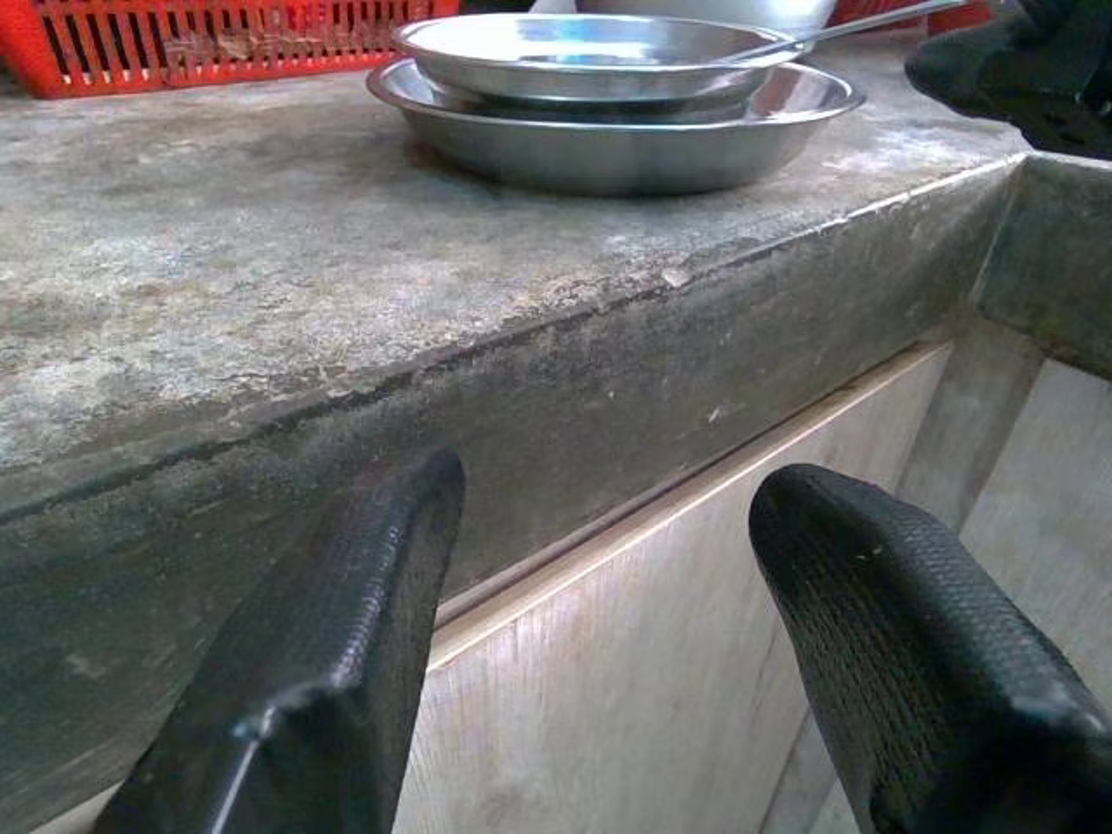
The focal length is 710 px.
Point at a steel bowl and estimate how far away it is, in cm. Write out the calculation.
Position in the image: (553, 155)
Edge pixels: (410, 126), (813, 131)
Size in the image = √((813 - 410)² + (131 - 126)²) = 403 px
Actual size ≈ 14.1 cm
Distance from the camera = focal length · actual size / size in the image = 710 · 14.1 / 403 = 24.8 cm
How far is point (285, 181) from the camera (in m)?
0.254
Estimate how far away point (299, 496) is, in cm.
14.3
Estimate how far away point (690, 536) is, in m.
0.268
